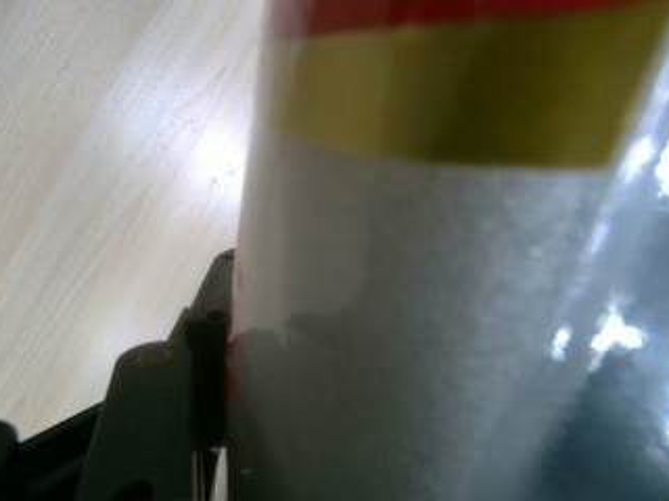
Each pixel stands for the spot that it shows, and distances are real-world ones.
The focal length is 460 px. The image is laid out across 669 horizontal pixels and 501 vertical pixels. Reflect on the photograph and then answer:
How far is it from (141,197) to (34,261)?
0.055 metres

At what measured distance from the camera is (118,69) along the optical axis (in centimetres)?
17.4

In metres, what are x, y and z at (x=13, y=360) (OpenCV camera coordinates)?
(-0.148, 0.051, 0.197)

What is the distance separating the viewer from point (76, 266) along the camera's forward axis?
0.663 ft

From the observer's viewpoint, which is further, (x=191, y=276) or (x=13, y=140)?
(x=191, y=276)

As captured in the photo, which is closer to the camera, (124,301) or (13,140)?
(13,140)

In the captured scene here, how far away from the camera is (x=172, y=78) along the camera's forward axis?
0.644 ft

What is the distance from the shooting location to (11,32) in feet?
0.471

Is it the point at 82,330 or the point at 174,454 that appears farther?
the point at 82,330

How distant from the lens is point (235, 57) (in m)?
0.221

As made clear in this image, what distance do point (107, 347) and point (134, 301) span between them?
0.098 feet

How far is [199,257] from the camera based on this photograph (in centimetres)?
27.2

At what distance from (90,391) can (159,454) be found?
23.7cm

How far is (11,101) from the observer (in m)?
0.151

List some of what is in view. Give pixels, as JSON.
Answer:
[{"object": "bag", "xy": [440, 314]}]

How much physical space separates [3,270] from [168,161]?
0.086 m

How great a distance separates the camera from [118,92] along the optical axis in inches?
7.03

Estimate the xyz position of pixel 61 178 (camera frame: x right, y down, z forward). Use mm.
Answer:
(-111, -29, 176)
